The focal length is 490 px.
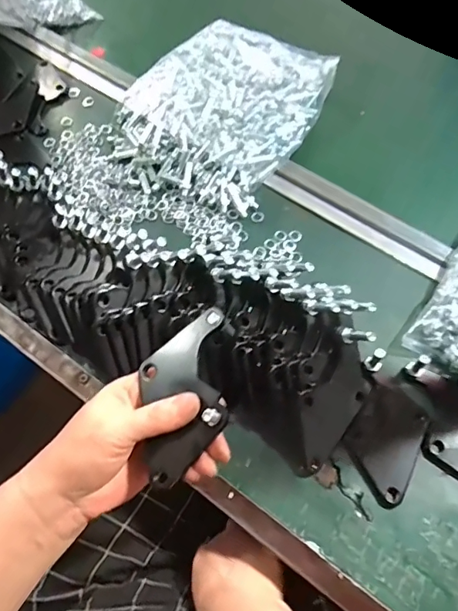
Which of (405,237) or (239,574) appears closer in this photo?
(239,574)

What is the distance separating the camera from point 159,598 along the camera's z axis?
399 millimetres

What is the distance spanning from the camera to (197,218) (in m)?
0.507

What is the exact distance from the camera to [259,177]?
517mm

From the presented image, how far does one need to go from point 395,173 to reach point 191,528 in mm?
496

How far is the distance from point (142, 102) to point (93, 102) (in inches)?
2.96

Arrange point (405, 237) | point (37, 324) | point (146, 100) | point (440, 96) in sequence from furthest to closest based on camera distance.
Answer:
1. point (440, 96)
2. point (146, 100)
3. point (405, 237)
4. point (37, 324)

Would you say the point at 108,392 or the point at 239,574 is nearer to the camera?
the point at 108,392

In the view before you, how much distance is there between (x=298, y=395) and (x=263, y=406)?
3.7 cm

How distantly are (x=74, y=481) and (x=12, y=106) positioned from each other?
1.567ft

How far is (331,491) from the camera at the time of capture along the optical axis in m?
0.391

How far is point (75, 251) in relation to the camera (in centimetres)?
46.4

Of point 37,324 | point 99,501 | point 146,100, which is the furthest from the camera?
point 146,100

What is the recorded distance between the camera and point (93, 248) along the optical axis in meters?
0.465

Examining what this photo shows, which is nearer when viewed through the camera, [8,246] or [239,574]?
[239,574]

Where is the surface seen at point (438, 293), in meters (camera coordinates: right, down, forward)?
(0.192, -0.011, 0.446)

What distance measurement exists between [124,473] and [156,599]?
0.499 feet

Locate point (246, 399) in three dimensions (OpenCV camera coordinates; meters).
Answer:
(0.015, 0.079, 0.412)

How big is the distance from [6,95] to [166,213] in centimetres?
27.2

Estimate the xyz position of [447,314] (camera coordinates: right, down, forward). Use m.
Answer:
(0.195, 0.008, 0.434)

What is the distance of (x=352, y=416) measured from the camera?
411 millimetres

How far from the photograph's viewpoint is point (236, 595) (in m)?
0.366

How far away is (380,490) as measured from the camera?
0.391 meters
